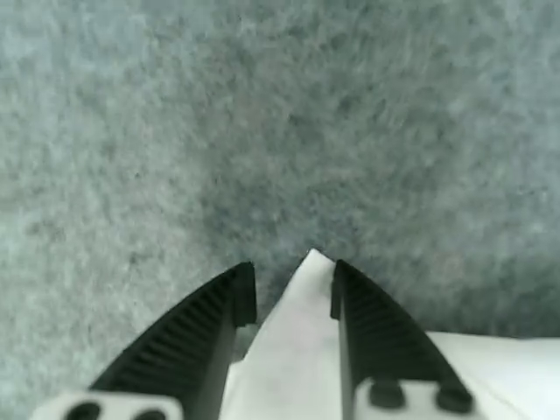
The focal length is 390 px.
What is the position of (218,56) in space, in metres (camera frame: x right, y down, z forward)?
(-0.017, -0.043, 0.109)

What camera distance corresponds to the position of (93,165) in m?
0.12

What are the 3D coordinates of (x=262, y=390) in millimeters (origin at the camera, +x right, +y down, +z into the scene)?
(-6, 60, 133)

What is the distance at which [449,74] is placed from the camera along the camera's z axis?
111mm

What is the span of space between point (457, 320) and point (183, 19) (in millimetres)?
124

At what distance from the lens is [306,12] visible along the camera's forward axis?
4.19 inches

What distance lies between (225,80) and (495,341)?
0.12 metres

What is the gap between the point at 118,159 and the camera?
0.382 feet

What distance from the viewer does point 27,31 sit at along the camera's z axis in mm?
107

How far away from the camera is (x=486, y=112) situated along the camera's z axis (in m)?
0.11

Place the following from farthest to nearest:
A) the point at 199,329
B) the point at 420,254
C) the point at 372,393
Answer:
the point at 420,254 → the point at 199,329 → the point at 372,393

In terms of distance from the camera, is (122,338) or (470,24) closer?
(470,24)

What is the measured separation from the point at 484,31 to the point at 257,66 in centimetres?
6.2

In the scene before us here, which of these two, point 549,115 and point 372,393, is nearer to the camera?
point 372,393

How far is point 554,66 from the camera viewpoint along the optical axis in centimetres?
11.0

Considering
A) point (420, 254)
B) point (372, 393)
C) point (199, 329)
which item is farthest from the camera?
point (420, 254)

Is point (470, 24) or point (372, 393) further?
point (470, 24)

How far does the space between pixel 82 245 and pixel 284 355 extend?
7.3cm

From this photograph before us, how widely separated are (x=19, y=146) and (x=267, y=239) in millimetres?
77

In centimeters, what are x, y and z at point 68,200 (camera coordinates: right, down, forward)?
(-6.3, -0.3, 12.0)

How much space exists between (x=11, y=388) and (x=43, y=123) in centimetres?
9.3

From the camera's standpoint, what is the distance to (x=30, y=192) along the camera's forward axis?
0.390 feet

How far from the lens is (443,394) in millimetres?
75
